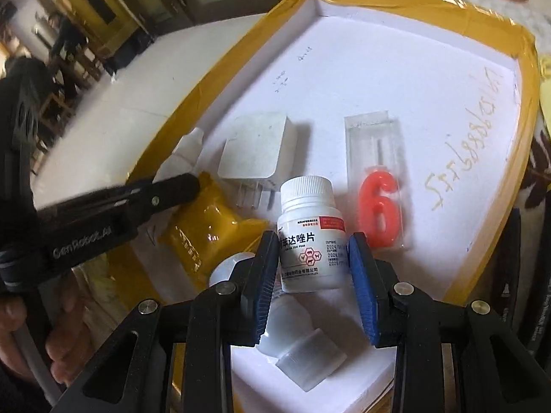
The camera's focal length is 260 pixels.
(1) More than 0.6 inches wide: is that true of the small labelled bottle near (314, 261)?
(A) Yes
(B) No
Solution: A
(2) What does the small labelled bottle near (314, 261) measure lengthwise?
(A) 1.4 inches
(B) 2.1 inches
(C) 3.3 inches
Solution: B
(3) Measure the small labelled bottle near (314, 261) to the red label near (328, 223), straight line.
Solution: 0.8 inches
